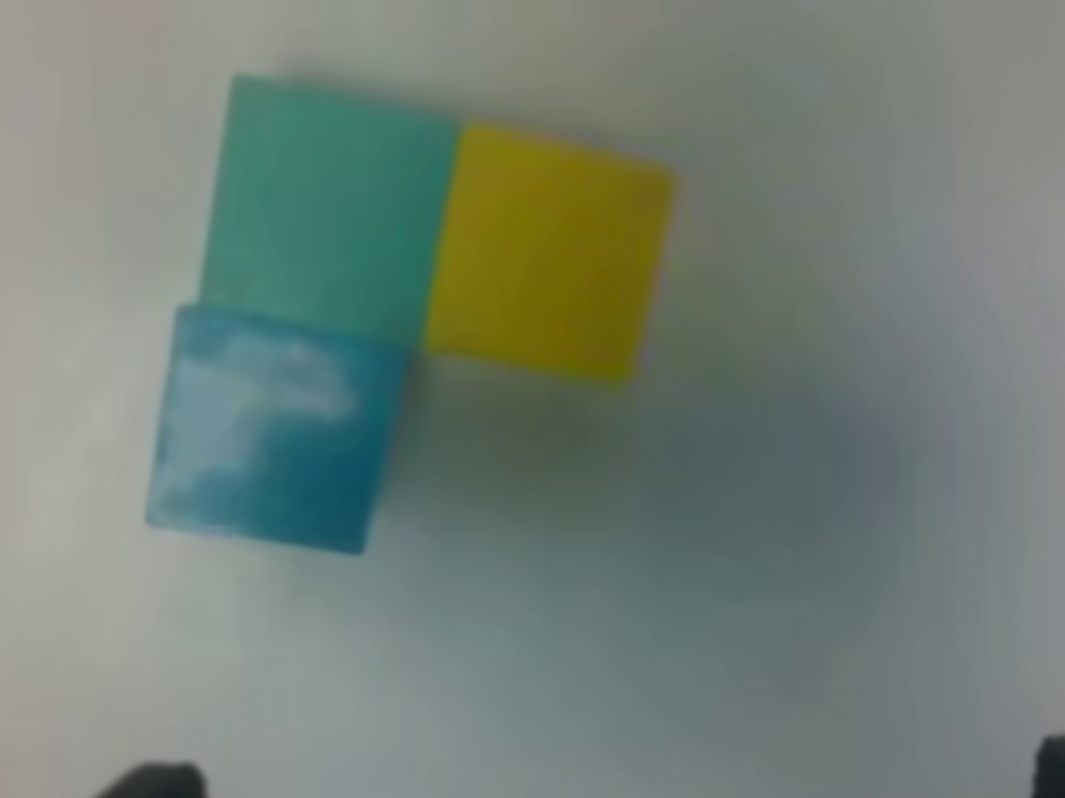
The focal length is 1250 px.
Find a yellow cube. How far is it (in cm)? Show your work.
Position in the image: (550, 251)
Opposite edges: (528, 367), (571, 144)
Apparent size = √((571 − 528)² + (367 − 144)²) = 227 px
True size ≈ 4.3 cm
Distance from the camera = focal length × true size ÷ apparent size = 1250 × 4.3 ÷ 227 = 23.7 cm
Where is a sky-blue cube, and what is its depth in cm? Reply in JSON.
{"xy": [275, 427], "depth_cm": 23.5}
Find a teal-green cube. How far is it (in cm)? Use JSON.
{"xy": [331, 195], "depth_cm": 23.4}
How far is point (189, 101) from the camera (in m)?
0.260
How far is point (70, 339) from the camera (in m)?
0.265
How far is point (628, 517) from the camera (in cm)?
28.6
